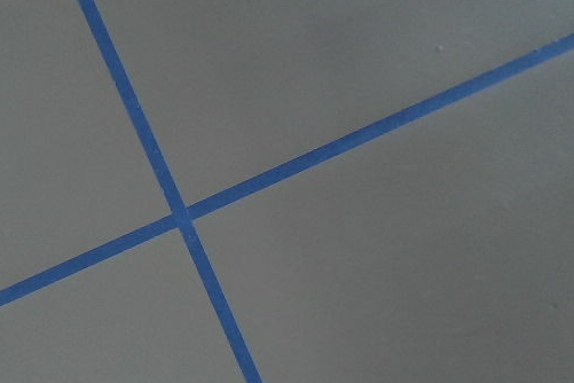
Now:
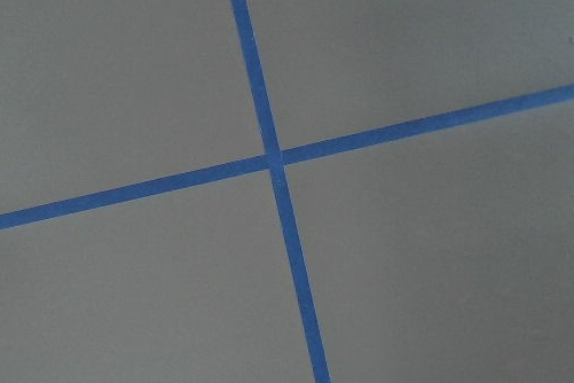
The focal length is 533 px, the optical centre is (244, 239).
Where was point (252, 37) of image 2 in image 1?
[136, 104]
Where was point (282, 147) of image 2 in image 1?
[187, 203]
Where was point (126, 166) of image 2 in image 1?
[39, 252]
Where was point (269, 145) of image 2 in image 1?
[174, 203]
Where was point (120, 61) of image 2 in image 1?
[13, 151]
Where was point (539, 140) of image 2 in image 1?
[427, 149]
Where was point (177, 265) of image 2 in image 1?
[107, 338]
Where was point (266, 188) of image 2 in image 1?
[179, 246]
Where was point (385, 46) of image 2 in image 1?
[264, 89]
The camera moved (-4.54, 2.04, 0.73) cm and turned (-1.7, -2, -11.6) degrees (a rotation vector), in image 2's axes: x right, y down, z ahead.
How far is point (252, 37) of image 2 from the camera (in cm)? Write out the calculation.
Match in image 1: (136, 104)
Lens distortion: small
Corrected for the turn = (136, 104) rotated by (1.7, 2, 11.6) degrees = (185, 71)
Shift in x = 185 - 252 = -67 px
Pixels from centre = 185 - 244 = -59 px
Depth = (focal length · move right - pixels from centre · move ahead) / shift = (533 · (-4.54) - (-59) · 0.73) / (-67) = (-2419.82 - (-43.07)) / (-67) = -2376.75 / (-67) = 35.5 cm
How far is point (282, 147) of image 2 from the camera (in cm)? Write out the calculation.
Match in image 1: (187, 203)
Lens distortion: small
Corrected for the turn = (187, 203) rotated by (1.7, 2, 11.6) degrees = (215, 178)
Shift in x = 215 - 282 = -67 px
Pixels from centre = 215 - 244 = -29 px
Depth = (focal length · move right - pixels from centre · move ahead) / shift = (533 · (-4.54) - (-29) · 0.73) / (-67) = (-2419.82 - (-21.17)) / (-67) = -2398.65 / (-67) = 35.8 cm
